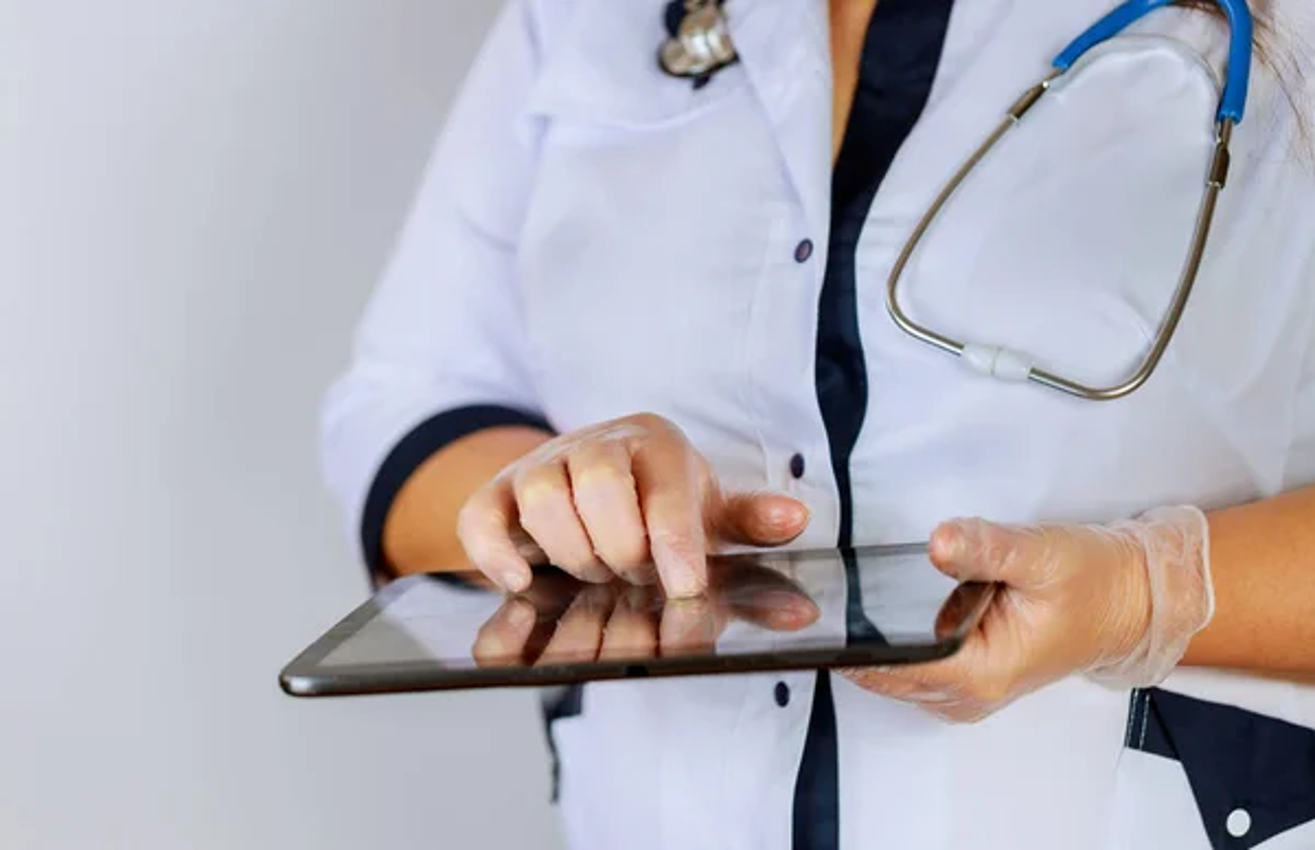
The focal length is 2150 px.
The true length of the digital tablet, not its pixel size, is 22.8 cm.
